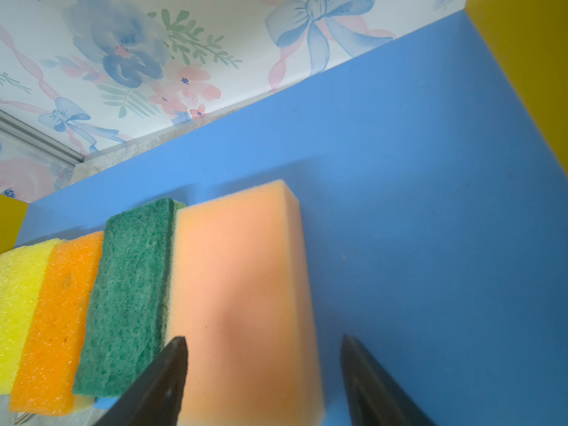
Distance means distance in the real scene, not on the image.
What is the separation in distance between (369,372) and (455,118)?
124 mm

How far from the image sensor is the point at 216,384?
0.329 feet

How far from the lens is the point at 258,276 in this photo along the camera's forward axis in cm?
11.2

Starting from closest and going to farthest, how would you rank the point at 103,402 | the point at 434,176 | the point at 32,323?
the point at 434,176, the point at 103,402, the point at 32,323

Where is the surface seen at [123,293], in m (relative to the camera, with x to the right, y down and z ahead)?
(-0.107, 0.050, 0.150)

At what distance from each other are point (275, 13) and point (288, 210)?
32.0 centimetres

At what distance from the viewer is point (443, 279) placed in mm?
110

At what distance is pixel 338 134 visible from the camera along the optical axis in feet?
0.504

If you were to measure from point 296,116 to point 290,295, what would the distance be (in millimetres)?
119

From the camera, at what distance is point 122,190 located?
0.722 ft

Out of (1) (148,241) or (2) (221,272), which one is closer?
(2) (221,272)

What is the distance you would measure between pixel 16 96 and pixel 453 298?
29.44 inches

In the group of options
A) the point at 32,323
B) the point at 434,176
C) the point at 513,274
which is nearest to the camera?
the point at 513,274

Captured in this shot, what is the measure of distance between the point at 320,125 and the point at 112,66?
1.412 feet

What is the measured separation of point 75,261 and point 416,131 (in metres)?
0.257

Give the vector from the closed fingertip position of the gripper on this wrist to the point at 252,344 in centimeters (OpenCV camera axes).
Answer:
(-0.4, 0.2, 0.7)

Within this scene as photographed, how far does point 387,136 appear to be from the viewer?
0.464 ft

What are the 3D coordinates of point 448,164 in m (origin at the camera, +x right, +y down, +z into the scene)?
(0.080, -0.022, 0.125)

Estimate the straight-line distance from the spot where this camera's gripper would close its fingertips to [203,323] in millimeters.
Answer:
35

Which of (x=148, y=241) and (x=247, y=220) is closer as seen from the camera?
(x=247, y=220)

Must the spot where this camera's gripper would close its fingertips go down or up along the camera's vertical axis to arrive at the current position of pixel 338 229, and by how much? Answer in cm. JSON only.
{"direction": "up", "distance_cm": 4.2}

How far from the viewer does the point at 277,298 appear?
0.105m

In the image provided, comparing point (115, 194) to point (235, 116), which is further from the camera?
point (115, 194)

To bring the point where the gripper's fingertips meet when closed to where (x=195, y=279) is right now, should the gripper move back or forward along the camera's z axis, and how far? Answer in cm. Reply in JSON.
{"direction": "forward", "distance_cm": 3.0}

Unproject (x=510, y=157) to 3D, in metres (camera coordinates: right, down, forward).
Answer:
(0.101, -0.023, 0.117)

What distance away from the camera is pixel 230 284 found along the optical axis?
116 mm

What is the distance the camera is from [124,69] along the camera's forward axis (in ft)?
1.283
